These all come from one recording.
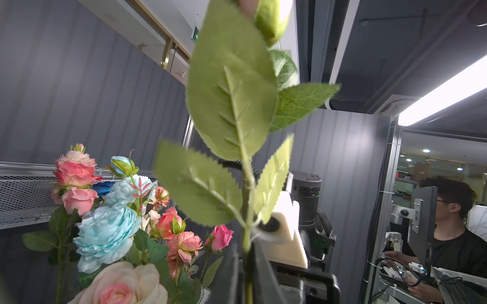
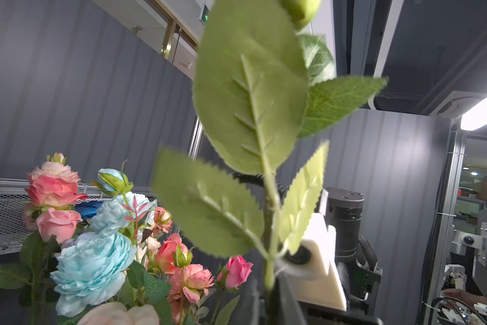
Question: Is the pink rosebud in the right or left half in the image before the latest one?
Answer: left

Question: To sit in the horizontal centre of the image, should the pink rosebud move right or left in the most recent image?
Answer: right

